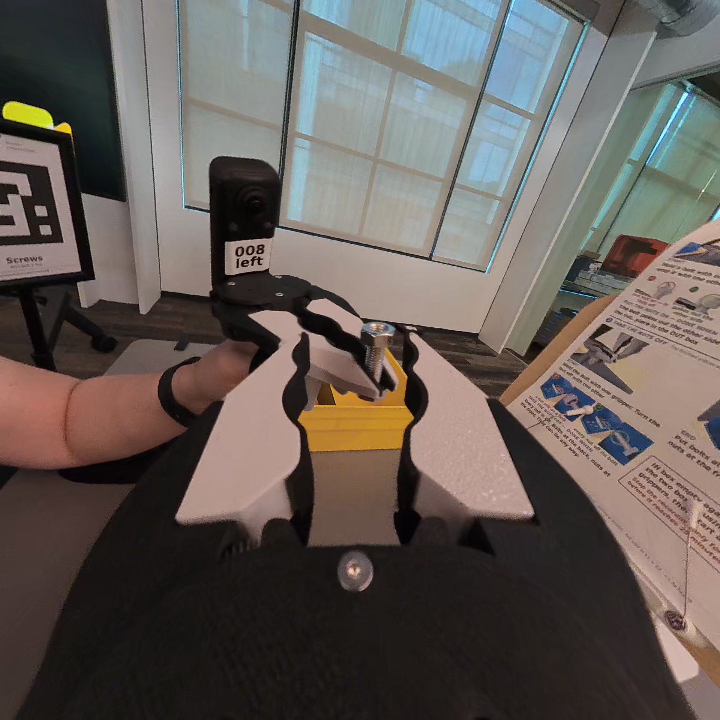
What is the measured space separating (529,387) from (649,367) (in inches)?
4.96

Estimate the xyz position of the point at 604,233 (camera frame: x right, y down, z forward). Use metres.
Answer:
(2.846, -1.470, 3.518)

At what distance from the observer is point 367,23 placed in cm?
217.1

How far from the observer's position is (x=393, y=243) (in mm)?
2983

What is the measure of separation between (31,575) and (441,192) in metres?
3.32

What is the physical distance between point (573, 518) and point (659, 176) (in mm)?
5051

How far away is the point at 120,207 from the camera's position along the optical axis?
2.07 meters

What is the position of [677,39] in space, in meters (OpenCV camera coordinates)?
(2.275, -2.291, 2.162)

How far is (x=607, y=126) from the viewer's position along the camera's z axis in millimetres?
2453

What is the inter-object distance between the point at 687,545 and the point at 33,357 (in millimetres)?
1178

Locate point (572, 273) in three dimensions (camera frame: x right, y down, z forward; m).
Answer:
(2.213, -0.897, 3.147)

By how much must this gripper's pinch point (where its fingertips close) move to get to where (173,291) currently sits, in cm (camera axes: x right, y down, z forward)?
(-166.5, -59.5, 254.6)

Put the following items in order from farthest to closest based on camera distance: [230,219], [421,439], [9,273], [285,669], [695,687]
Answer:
1. [9,273]
2. [695,687]
3. [230,219]
4. [421,439]
5. [285,669]

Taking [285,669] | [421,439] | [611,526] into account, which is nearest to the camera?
[285,669]

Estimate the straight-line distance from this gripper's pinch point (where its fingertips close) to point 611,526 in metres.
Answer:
0.32

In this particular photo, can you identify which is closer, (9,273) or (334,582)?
(334,582)

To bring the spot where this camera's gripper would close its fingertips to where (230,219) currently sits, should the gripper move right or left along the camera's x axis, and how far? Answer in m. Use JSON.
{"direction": "left", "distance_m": 0.087}

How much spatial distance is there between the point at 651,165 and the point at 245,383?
16.171ft

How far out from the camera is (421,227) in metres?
2.97

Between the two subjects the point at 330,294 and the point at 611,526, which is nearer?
the point at 330,294

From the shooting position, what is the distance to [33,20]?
2.808ft

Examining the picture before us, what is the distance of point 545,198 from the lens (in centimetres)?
295.5

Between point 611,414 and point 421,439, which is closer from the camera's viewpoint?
point 421,439

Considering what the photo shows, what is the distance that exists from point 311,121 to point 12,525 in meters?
2.89

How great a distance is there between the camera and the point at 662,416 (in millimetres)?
294

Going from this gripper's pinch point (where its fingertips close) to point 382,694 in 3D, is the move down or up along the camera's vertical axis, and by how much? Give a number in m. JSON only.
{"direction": "down", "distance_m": 0.056}

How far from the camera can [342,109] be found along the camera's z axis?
2.38 m
